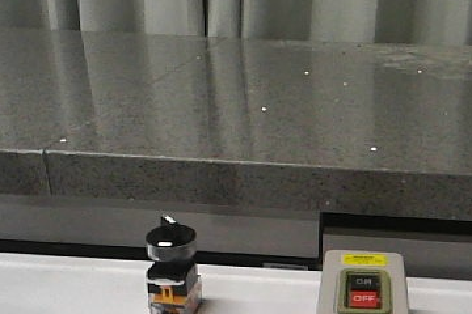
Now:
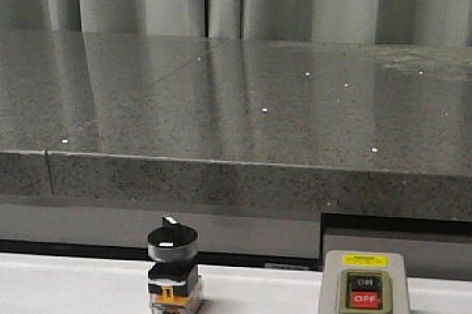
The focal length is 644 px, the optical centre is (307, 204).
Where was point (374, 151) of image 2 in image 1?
[373, 150]
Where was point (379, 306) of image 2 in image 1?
[378, 306]
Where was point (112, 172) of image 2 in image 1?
[110, 171]
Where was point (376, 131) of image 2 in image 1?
[376, 130]
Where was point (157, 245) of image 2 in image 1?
[156, 244]
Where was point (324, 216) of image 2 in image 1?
[323, 215]
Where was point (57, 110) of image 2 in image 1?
[55, 109]
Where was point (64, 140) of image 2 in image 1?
[63, 139]
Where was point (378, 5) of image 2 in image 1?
[377, 5]
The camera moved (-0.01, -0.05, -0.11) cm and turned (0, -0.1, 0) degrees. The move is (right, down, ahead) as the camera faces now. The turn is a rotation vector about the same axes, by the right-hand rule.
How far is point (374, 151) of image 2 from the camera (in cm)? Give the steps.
Match in image 1: (373, 150)
Lens distortion: small
With the camera's turn undone = (373, 150) rotated by (0, 0.1, 0) degrees = (374, 150)
Parallax in y = 150 − 151 = -1 px, too small to triangulate
Estimated depth ≈ 53.8 cm
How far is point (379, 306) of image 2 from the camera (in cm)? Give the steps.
Match in image 1: (378, 306)
Lens distortion: small
With the camera's turn undone = (378, 306) rotated by (0, 0.1, 0) degrees = (379, 306)
Parallax in x = 379 − 379 = 0 px, too small to triangulate
Estimated depth ≈ 39.7 cm
